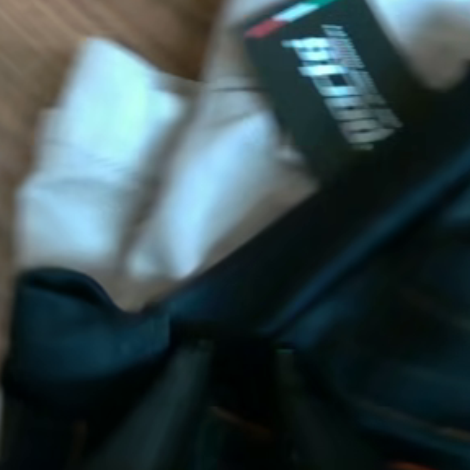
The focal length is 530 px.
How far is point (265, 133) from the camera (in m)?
0.122
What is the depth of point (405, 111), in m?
0.125
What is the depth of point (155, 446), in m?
0.062
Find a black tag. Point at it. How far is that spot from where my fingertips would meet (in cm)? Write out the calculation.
Where the fingertips would meet: pixel (239, 366), depth ≈ 9.5 cm
Black tag: pixel (343, 87), depth ≈ 12.4 cm
Ahead = object depth - fingertip depth = 12.4 - 9.5 = 2.9 cm
Right of the fingertips ≈ 2.4 cm
Down from the fingertips ≈ -5.5 cm
Distance = √(ahead² + right² + down²) = √(2.9² + 2.4² + (-5.5)²) = 6.7 cm
